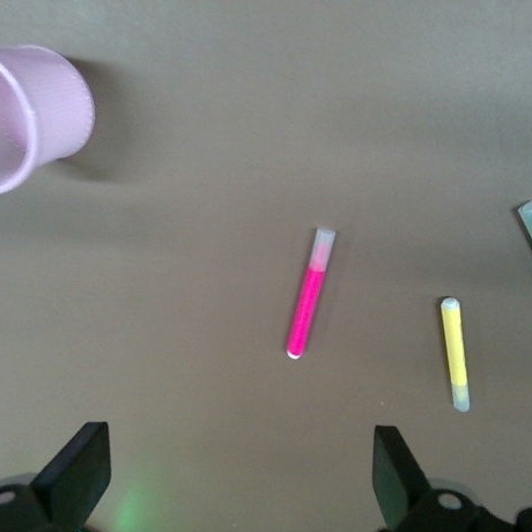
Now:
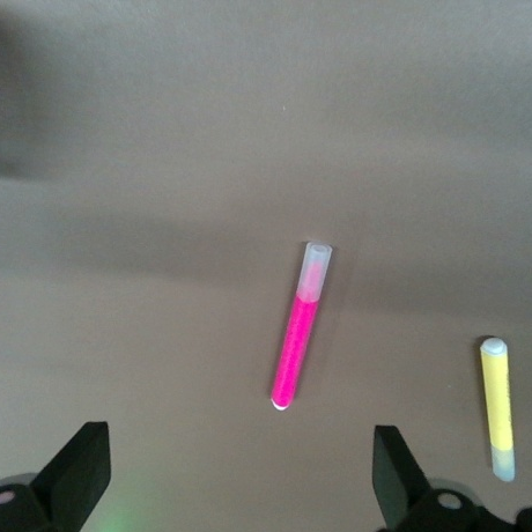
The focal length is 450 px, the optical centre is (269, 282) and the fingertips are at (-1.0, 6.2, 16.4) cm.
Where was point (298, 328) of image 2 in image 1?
[310, 292]
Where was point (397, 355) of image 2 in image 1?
[381, 313]
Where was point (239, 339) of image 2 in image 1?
[265, 303]
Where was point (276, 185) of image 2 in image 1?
[296, 187]
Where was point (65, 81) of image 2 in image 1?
[149, 113]
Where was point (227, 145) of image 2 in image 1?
[262, 158]
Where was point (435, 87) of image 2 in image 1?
[405, 121]
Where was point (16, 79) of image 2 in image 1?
[114, 111]
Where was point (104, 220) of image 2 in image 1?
[169, 212]
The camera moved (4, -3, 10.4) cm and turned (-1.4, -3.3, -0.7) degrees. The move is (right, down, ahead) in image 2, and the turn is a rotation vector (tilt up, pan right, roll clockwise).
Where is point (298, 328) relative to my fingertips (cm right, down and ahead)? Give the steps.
Same point in image 1: (310, 292)
Lens distortion: small
Corrected for the turn = (310, 292) rotated by (1.4, 3.3, 0.7) degrees = (336, 282)
Parallax in y = 282 - 328 = -46 px
Pixels from centre = 282 - 282 = 0 px
Depth = (focal length * move down - pixels from centre * move ahead) / parallax = (450 * (-3) - 0 * 10.4) / (-46) = (-1350 - 0) / (-46) = -1350 / (-46) = 29.3 cm
Right of the camera = (x - centre x) * depth / focal length = (298 - 269) * 29.3 / 450 = 1.9 cm
Down from the camera = (y - centre y) * depth / focal length = (328 - 282) * 29.3 / 450 = 3.0 cm
From the fingertips = (right, down, depth) - fingertips = (1.9, 3.0, 29.3) - (-1.0, 6.2, 16.4) = (2.9, -3.2, 12.9) cm
Is that point where the fingertips would close? no
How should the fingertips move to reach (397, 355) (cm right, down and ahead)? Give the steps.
Same point in image 1: (381, 313)
Lens distortion: small
Corrected for the turn = (381, 313) rotated by (1.4, 3.3, 0.7) degrees = (408, 304)
Parallax in y = 304 - 355 = -51 px
Pixels from centre = 304 - 282 = 22 px
Depth = (focal length * move down - pixels from centre * move ahead) / parallax = (450 * (-3) - 22 * 10.4) / (-51) = (-1350 - 228.8) / (-51) = -1578.8 / (-51) = 31.0 cm
Right of the camera = (x - centre x) * depth / focal length = (397 - 269) * 31.0 / 450 = 8.8 cm
Down from the camera = (y - centre y) * depth / focal length = (355 - 282) * 31.0 / 450 = 5.0 cm
From the fingertips = (right, down, depth) - fingertips = (8.8, 5.0, 31.0) - (-1.0, 6.2, 16.4) = (9.8, -1.2, 14.6) cm
Is that point where the fingertips would close? no
